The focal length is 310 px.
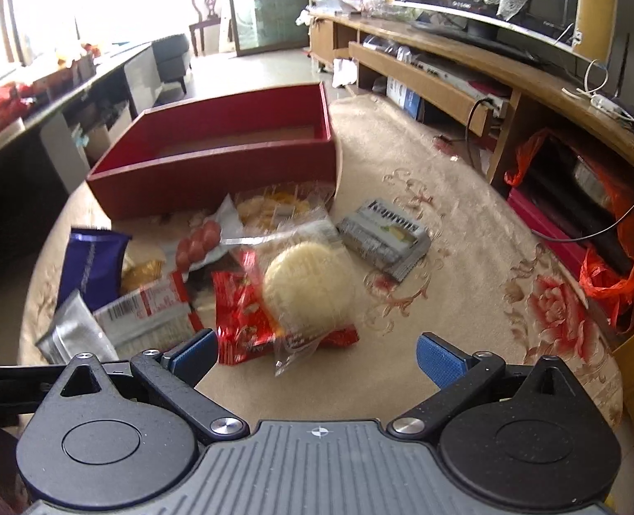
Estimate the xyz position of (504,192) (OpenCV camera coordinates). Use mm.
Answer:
(372, -132, 526)

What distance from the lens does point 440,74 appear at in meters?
0.541

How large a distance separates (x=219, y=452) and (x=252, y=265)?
16.6 cm

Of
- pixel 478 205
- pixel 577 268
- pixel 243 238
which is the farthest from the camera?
pixel 577 268

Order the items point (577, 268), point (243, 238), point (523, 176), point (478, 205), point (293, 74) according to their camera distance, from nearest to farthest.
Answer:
point (243, 238) < point (478, 205) < point (577, 268) < point (523, 176) < point (293, 74)

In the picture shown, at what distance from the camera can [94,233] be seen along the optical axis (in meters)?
0.246

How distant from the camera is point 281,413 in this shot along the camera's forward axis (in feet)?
0.606

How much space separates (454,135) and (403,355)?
0.715 metres

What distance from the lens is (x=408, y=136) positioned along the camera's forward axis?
15.53 inches

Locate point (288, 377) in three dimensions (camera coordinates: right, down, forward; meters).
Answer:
(-0.020, 0.083, 0.202)

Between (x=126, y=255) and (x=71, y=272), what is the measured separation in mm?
68

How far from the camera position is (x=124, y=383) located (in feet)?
0.240

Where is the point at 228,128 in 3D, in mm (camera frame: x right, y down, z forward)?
(-131, -191, 416)

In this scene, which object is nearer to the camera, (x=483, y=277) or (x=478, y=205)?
(x=483, y=277)

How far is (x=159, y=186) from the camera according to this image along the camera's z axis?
28.8 centimetres

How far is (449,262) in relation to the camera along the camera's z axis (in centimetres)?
25.6

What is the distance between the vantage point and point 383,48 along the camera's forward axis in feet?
2.409

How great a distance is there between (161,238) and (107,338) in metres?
0.128

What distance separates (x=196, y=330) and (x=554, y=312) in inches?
12.10

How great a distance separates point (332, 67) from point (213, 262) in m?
1.395

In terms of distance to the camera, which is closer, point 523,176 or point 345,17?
point 523,176

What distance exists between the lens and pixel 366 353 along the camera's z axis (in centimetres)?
21.0

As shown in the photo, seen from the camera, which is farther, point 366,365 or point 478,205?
point 478,205
